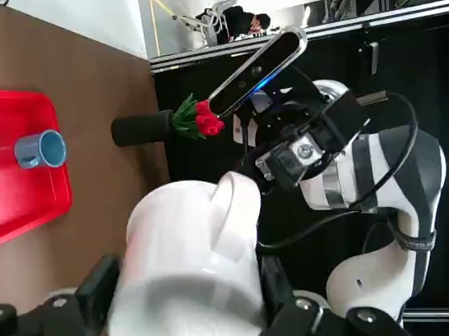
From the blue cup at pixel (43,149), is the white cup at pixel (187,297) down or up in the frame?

down

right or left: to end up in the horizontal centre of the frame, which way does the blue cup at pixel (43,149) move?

right

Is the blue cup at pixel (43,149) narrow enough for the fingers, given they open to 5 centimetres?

no

